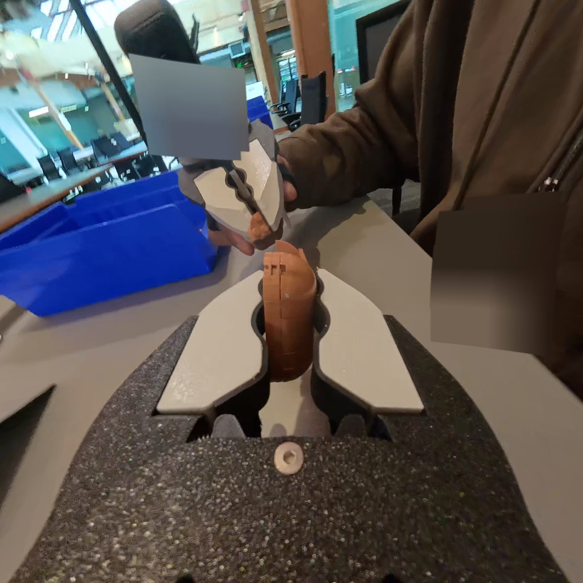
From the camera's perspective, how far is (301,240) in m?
0.351

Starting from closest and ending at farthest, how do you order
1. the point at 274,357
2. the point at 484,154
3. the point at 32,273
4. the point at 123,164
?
the point at 274,357
the point at 484,154
the point at 32,273
the point at 123,164

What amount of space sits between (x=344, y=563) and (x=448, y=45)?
35.6 centimetres

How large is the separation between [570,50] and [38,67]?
7.602 metres

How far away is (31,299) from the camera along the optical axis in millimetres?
328

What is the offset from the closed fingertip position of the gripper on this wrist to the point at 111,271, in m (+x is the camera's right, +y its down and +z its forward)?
(-0.231, -0.016, 0.171)

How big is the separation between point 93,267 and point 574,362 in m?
0.465

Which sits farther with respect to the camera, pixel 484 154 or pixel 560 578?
pixel 484 154

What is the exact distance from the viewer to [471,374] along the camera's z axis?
0.164m

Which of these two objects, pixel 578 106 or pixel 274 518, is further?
pixel 578 106

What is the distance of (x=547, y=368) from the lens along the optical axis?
0.572ft

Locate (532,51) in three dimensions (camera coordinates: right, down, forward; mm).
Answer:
(163, -162, 165)

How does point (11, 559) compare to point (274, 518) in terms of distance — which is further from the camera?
point (11, 559)

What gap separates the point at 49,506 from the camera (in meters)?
0.163

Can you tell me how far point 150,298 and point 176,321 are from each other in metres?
0.081

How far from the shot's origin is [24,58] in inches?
172.56

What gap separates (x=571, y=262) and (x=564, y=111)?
0.321ft

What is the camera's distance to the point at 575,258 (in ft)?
0.531

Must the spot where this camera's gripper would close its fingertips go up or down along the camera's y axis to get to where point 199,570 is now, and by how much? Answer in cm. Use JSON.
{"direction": "down", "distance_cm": 5.2}

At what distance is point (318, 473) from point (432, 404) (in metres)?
0.036

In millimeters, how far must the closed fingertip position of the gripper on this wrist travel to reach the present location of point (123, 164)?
4771

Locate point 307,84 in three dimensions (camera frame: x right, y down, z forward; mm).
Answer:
(67, -853, 1008)

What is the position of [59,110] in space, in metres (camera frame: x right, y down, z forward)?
(-4.692, -3.671, 4.950)

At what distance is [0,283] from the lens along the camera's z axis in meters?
0.303

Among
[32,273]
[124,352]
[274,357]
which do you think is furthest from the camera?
[32,273]

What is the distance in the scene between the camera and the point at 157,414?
62mm

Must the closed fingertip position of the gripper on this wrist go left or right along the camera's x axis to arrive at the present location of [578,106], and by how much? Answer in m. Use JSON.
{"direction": "right", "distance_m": 0.177}
